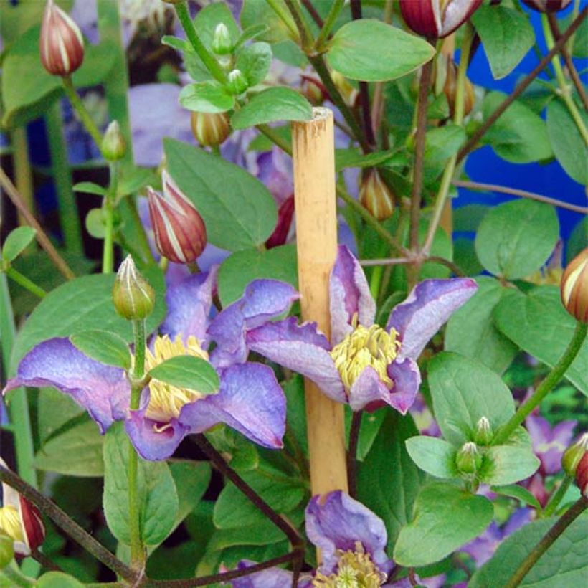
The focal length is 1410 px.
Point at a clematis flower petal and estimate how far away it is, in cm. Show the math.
Location: (242, 405)
Opposite edges: (182, 408), (285, 404)
Apparent size = sqrt((285 - 182)^2 + (408 - 404)^2) = 103 px
Actual size ≈ 2.5 cm
Distance = focal length * actual size / apparent size = 1410 * 2.5 / 103 = 34.2 cm
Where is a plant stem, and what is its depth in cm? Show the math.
Location: (110, 220)
Opposite edges: (107, 273), (113, 161)
Apparent size = sqrt((113 - 107)^2 + (273 - 161)^2) = 112 px
Actual size ≈ 3.5 cm
Distance = focal length * actual size / apparent size = 1410 * 3.5 / 112 = 44.1 cm
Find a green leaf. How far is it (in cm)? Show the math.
Location: (84, 311)
Opposite edges: (19, 331), (164, 287)
Apparent size = sqrt((164 - 19)^2 + (331 - 287)^2) = 152 px
Actual size ≈ 4.3 cm
Distance = focal length * actual size / apparent size = 1410 * 4.3 / 152 = 39.9 cm
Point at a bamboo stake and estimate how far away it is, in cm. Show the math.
Location: (318, 285)
Opposite edges: (315, 110), (326, 489)
Apparent size = sqrt((326 - 315)^2 + (489 - 110)^2) = 379 px
Actual size ≈ 9.9 cm
Distance = focal length * actual size / apparent size = 1410 * 9.9 / 379 = 36.8 cm
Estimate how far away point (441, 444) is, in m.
0.357
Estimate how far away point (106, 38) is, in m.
0.533
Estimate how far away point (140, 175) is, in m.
0.448
